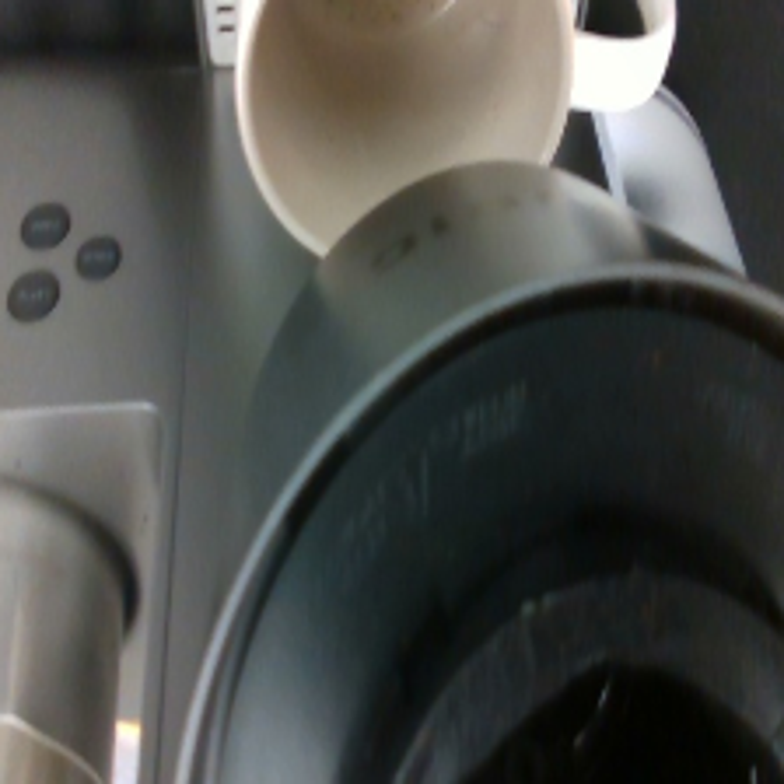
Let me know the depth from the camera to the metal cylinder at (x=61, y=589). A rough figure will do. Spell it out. twenty-eight centimetres
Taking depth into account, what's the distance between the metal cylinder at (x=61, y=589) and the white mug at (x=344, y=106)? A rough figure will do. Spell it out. fourteen centimetres
